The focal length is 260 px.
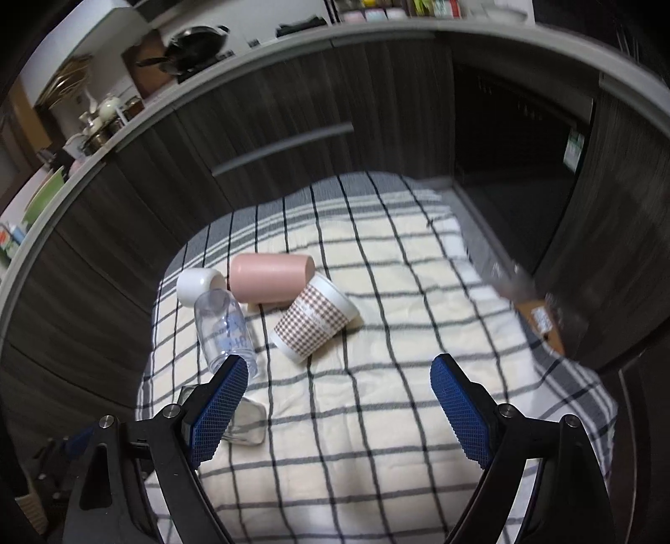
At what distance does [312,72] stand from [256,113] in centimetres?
24.9

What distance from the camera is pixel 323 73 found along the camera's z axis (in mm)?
646

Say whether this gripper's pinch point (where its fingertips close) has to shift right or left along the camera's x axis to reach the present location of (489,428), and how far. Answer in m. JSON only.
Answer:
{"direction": "right", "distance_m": 0.045}

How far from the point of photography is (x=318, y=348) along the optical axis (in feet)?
1.038

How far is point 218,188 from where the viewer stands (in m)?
0.963

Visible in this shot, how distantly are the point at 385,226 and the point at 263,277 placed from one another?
0.209 metres

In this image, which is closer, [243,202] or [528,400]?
[528,400]

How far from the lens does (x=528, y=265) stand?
24.44 inches

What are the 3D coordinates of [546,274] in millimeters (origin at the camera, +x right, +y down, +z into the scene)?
(561, -36, 534)

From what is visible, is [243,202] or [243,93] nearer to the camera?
[243,93]

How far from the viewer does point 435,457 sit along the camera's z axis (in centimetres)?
21.3

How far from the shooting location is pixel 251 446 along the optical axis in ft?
0.850

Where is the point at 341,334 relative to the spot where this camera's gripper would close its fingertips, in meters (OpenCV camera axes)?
(0.002, 0.023, 0.192)

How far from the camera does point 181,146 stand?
0.761 m

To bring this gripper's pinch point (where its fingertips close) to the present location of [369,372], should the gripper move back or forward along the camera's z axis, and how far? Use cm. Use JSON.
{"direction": "forward", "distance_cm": 15.6}

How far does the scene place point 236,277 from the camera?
0.326 metres

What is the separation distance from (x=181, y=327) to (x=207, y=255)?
16.2 centimetres

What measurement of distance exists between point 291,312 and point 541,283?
67.8 cm

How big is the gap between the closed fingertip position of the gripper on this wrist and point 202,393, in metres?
0.071

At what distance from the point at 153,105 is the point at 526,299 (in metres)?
1.351

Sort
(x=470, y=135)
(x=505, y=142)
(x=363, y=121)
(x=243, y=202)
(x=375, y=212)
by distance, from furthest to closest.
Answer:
(x=243, y=202) > (x=363, y=121) > (x=470, y=135) > (x=505, y=142) > (x=375, y=212)

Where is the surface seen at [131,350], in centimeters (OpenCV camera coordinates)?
(-78.4, 23.6, 72.3)

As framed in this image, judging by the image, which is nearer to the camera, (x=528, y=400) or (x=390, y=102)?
(x=528, y=400)

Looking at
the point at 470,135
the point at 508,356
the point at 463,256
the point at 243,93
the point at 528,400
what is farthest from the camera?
the point at 470,135

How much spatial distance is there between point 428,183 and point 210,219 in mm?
1030

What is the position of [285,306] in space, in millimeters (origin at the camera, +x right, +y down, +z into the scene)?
(-77, 27, 366)

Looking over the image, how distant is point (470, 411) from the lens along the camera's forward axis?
72 millimetres
